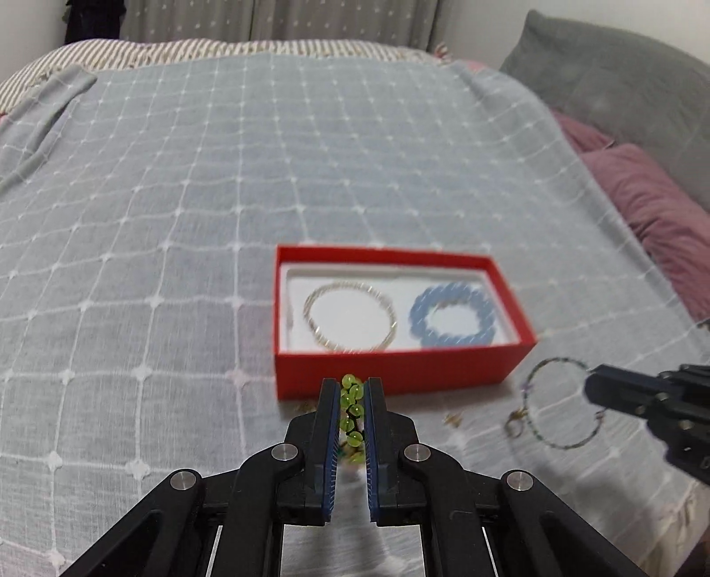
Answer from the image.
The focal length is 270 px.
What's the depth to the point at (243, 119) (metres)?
0.485 metres.
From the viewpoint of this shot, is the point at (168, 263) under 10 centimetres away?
No.
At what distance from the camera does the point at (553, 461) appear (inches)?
7.5 inches.
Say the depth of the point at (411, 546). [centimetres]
14.5 centimetres.
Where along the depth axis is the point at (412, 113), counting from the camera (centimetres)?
57.9 centimetres.
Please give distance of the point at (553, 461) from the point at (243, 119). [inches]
25.3 inches.
